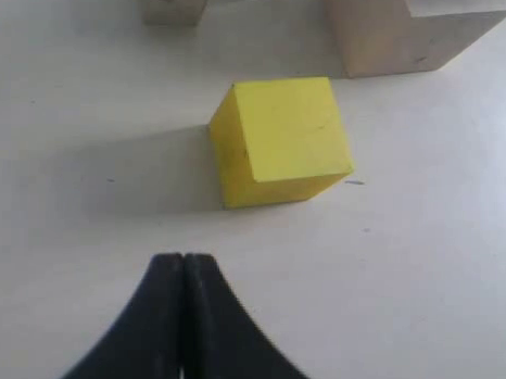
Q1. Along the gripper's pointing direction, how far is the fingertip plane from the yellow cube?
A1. 0.178 metres.

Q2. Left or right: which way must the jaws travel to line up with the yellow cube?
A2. Right.

